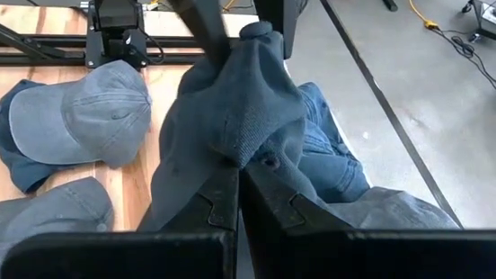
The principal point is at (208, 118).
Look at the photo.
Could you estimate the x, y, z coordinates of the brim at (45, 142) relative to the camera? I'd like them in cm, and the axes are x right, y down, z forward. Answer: (-27.0, 4.0, 46.4)
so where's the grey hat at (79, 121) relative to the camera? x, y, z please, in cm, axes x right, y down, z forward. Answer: (-21.9, 0.5, 47.3)
